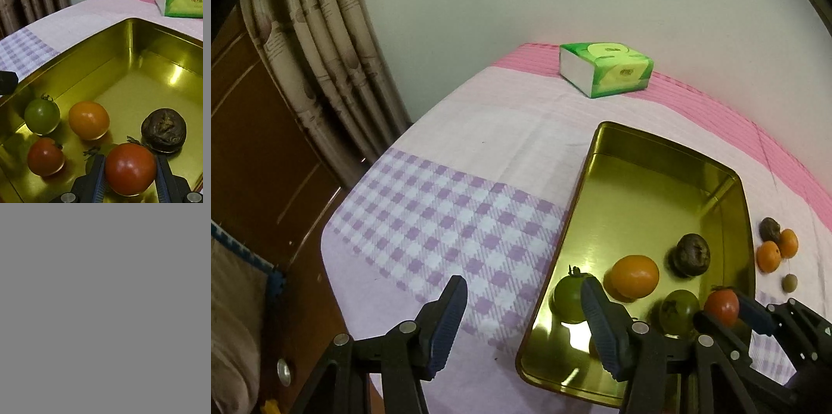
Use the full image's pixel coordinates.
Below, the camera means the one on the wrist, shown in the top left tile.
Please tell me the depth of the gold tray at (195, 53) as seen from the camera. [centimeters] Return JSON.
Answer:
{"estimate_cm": 21.1}
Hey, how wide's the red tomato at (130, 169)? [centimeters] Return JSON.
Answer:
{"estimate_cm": 2.8}
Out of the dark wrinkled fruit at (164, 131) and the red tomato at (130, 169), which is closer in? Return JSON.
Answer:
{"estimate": "red tomato"}
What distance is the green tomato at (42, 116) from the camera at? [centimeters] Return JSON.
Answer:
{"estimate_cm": 16.6}
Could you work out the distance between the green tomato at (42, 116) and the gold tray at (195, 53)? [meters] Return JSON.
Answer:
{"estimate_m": 0.177}
